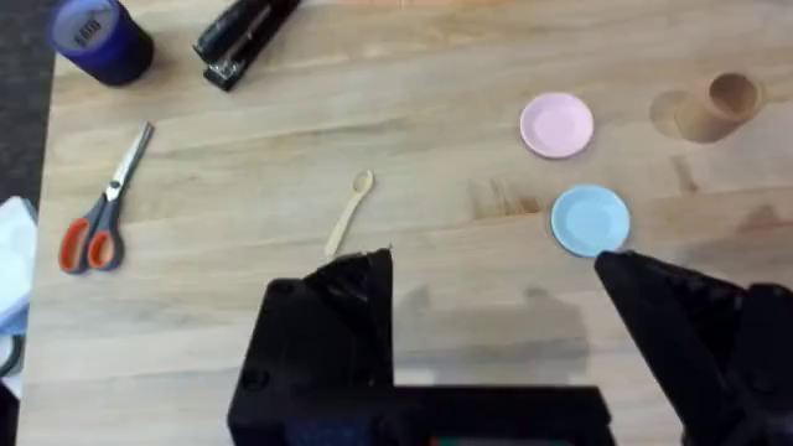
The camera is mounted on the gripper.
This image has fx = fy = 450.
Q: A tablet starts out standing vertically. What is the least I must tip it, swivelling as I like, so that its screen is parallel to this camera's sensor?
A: 74°.
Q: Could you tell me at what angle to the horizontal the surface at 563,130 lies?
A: 6°.
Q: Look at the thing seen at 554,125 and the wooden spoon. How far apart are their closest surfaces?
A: 17.6 cm.
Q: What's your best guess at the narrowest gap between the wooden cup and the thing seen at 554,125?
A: 8.2 cm.
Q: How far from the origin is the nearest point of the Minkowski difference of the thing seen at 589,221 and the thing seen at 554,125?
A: 3.5 cm.
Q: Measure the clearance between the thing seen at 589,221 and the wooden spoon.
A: 20.1 cm.
